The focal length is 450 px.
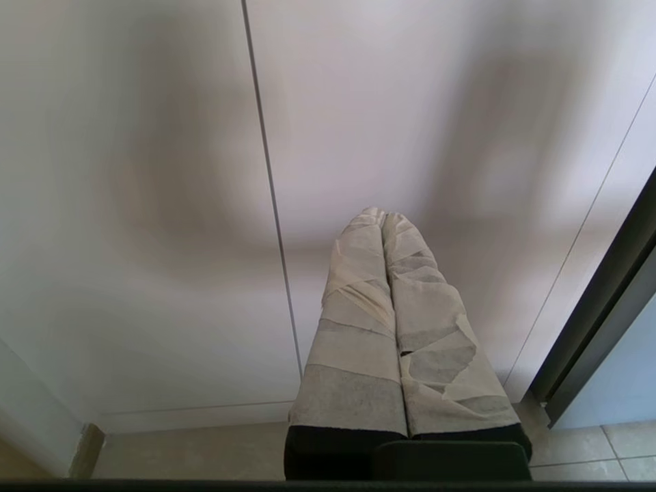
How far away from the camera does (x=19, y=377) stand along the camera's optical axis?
2.366ft

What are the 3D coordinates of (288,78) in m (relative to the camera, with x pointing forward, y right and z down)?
(0.456, -0.041, -0.172)

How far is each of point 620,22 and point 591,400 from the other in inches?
29.40

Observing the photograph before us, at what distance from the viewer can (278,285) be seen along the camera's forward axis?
2.229ft

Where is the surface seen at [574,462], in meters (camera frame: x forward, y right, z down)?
(0.939, 0.540, 0.476)

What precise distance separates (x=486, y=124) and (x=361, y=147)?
0.15 m

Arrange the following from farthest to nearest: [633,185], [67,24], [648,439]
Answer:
[648,439]
[633,185]
[67,24]

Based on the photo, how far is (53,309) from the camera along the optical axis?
0.66 metres

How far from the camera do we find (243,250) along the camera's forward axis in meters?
0.62

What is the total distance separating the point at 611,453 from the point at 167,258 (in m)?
1.01

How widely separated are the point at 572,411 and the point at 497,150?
0.68 m

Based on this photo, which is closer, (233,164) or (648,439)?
(233,164)

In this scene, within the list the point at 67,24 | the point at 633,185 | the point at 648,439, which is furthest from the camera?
the point at 648,439

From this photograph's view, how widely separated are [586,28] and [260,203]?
1.341 ft

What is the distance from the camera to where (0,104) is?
1.461 ft

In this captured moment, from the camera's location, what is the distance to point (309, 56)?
1.452 feet

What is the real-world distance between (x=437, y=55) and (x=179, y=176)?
318 mm

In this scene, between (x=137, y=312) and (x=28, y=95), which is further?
(x=137, y=312)

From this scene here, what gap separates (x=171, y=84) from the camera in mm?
448

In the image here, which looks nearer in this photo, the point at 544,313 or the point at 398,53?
the point at 398,53

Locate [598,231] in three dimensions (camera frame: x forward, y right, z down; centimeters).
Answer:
(65.7, 41.1, -2.1)

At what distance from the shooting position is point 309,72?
1.488 feet

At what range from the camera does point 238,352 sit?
0.79m
